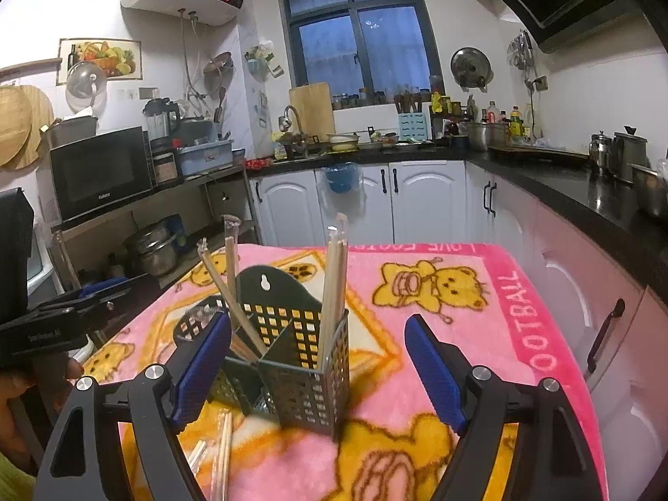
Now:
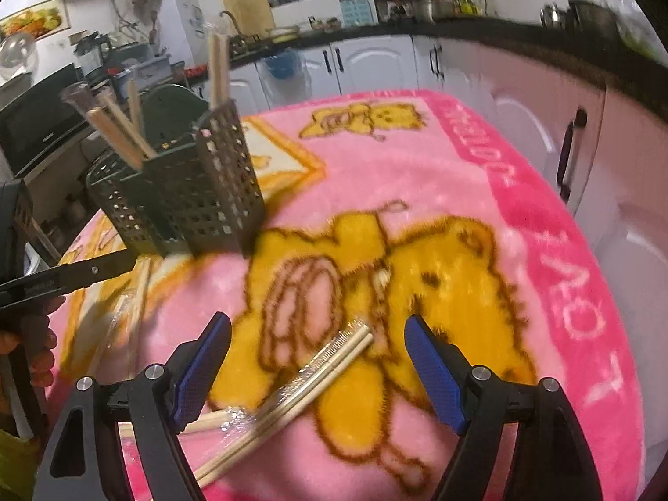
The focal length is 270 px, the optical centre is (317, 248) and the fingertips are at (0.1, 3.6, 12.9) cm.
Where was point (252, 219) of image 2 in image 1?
[340, 406]
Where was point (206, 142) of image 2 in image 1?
[330, 370]
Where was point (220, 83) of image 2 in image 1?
[339, 298]
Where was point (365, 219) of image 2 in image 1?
[438, 426]
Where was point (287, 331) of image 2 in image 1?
out of view
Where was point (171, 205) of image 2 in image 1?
[274, 394]
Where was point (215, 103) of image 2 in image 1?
[333, 324]
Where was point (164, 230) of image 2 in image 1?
[254, 399]
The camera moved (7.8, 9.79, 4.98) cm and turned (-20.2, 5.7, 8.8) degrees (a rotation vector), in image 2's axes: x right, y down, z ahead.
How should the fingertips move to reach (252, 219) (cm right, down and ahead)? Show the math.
Same point in image 1: (340, 406)
Lens distortion: too large to triangulate
Depth ≈ 24.3 cm
Right of the camera ≈ -6.1 cm
Down from the camera ≈ -2.6 cm
Offset = (right, down, depth) - fingertips = (-6.1, -2.6, 24.3) - (0.1, 3.6, 12.9) = (-6.2, -6.2, 11.4) cm
Between the fingers? no
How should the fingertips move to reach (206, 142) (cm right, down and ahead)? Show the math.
Same point in image 1: (330, 370)
Lens distortion: too large to triangulate
Depth ≈ 17.3 cm
Right of the camera ≈ -8.1 cm
Down from the camera ≈ -7.6 cm
Offset = (right, down, depth) - fingertips = (-8.1, -7.6, 17.3) - (0.1, 3.6, 12.9) = (-8.2, -11.2, 4.4) cm
Between the fingers? no
